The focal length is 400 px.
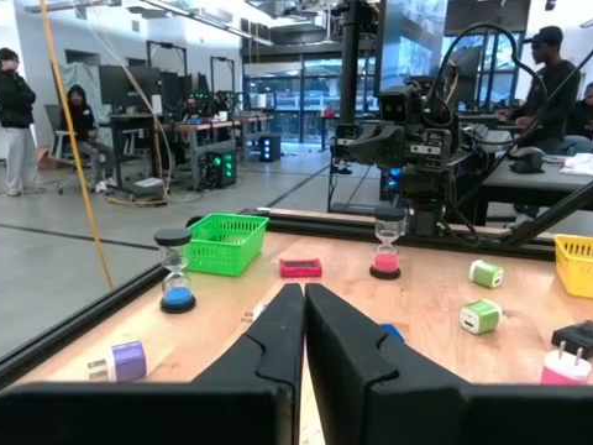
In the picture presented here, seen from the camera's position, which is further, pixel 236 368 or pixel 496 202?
pixel 496 202

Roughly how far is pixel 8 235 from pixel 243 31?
339.1 centimetres

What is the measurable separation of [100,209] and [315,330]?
4187 millimetres

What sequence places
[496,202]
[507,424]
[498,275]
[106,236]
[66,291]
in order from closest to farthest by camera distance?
[507,424] → [498,275] → [496,202] → [66,291] → [106,236]

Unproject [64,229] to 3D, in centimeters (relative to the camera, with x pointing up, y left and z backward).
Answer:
(-5.8, 197.6, -325.2)

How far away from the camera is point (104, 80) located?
377.2 centimetres

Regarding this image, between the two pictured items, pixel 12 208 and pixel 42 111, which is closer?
pixel 12 208

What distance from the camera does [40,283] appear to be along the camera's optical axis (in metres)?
2.310

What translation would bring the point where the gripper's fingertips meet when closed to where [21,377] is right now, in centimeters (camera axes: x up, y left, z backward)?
(-12.9, 26.5, -25.0)

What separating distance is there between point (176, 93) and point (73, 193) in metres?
1.667

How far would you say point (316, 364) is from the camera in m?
0.089

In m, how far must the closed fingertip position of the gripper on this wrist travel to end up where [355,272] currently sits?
0.525

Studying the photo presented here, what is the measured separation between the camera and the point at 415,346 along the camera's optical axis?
0.438 m

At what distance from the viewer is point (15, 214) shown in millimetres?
3689

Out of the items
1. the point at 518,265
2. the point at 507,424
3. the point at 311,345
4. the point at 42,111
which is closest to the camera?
the point at 507,424

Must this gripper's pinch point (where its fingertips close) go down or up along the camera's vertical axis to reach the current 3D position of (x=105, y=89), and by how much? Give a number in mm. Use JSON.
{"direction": "up", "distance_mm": 1325}

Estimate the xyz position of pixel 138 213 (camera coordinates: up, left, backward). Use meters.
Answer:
(0.088, 1.512, -3.727)

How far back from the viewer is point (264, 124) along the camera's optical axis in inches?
196.32

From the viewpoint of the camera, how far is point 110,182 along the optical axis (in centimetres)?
434.7

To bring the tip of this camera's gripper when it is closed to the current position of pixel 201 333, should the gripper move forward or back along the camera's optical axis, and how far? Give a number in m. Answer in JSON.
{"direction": "forward", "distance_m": 0.339}

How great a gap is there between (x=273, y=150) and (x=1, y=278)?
3.356 meters

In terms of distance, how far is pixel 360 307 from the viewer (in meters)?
0.520

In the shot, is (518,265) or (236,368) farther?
(518,265)

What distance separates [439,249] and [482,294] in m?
0.175

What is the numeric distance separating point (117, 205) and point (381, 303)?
3.946 m

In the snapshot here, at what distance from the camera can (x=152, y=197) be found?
13.403 feet

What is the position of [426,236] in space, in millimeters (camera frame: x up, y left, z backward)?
(-26, -234, -744)
